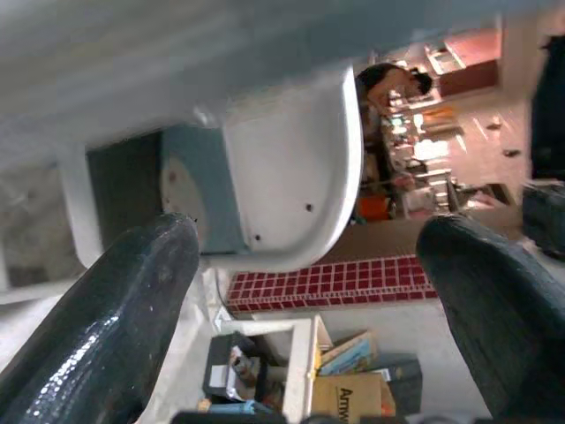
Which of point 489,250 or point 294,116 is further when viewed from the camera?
point 294,116

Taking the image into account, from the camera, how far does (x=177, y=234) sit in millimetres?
86

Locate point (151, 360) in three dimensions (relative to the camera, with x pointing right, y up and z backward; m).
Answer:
(-0.027, -0.031, -0.073)

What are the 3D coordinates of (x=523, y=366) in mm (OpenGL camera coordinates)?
(42, -27, -63)

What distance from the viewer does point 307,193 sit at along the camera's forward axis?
1.191 ft

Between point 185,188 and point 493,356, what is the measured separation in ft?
1.51

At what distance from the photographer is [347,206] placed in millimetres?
329

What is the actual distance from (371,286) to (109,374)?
1.24m

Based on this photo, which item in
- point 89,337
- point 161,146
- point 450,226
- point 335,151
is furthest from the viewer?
point 161,146

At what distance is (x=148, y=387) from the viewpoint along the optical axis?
73mm

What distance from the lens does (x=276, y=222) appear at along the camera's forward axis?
40.1 cm

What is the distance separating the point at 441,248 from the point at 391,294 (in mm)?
1205

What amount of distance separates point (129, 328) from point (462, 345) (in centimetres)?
7.3

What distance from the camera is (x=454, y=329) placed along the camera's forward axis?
0.09m

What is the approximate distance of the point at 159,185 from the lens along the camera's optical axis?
529 mm

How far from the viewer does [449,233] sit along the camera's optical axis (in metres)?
0.09

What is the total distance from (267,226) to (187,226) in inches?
12.58

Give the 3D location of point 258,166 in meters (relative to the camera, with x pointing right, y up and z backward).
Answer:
(-0.030, 0.051, -0.402)

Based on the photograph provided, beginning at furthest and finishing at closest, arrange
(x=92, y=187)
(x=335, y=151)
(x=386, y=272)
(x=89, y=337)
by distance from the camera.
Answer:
(x=386, y=272) → (x=92, y=187) → (x=335, y=151) → (x=89, y=337)

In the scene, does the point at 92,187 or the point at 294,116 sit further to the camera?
the point at 92,187

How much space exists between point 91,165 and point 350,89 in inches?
12.64

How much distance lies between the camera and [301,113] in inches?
13.47
